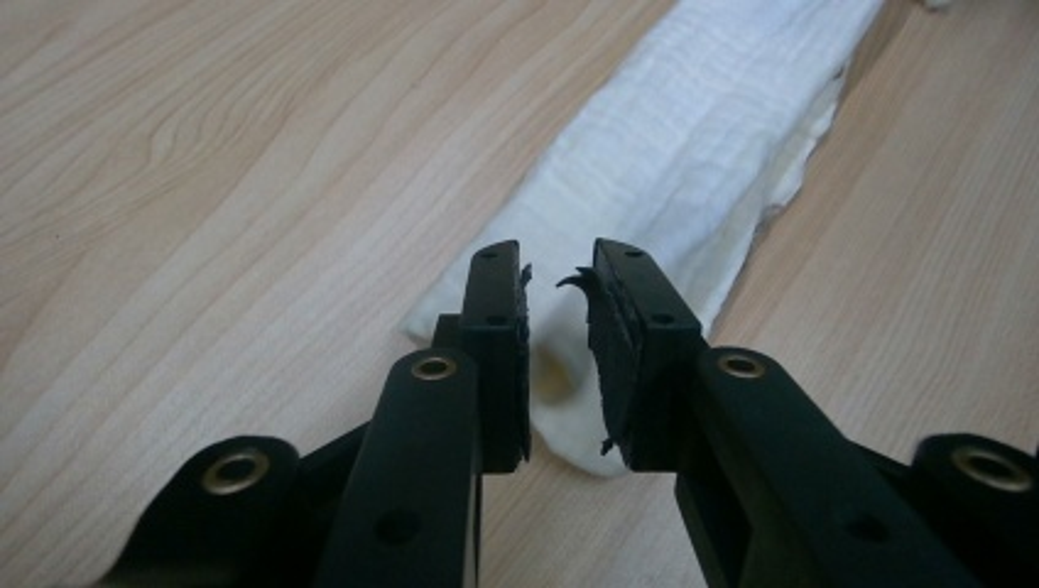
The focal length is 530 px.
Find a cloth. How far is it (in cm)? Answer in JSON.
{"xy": [672, 165], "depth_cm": 17.7}
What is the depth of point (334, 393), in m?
0.15
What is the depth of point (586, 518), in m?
0.14
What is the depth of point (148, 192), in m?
0.17
